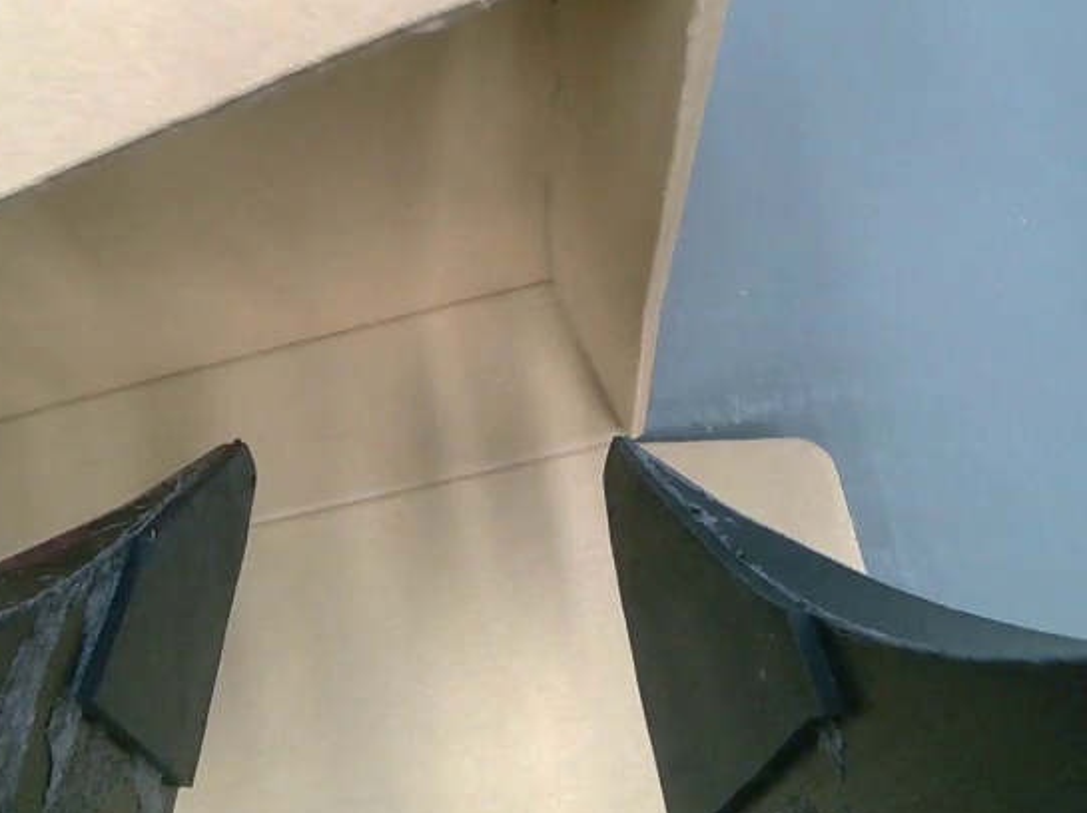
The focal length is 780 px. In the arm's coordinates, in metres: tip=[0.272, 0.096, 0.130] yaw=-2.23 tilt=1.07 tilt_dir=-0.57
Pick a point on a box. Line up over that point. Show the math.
Box: pixel (350, 295)
Going straight down, the gripper lands at: (488, 477)
Error right in the image: about -0.041 m
Error up in the image: about 0.056 m
Image right, in the arm's axes = (cos(yaw), sin(yaw)) = (cos(-2.23), sin(-2.23)) = (-0.612, -0.790)
Image up, in the arm's axes = (-sin(yaw), cos(yaw)) = (0.790, -0.612)
Move = error right * image right + error up * image up = -0.041 * (-0.612, -0.790) + 0.056 * (0.790, -0.612) = (0.069, -0.002) m
New position = tip + move = (0.272, 0.096) + (0.069, -0.002) = (0.341, 0.094) m
Distance to move = sqrt(0.069^2 + (-0.002)^2) = 0.069 m
Already lined up (within 0.02 m)? 0.069 >= 0.02, so no
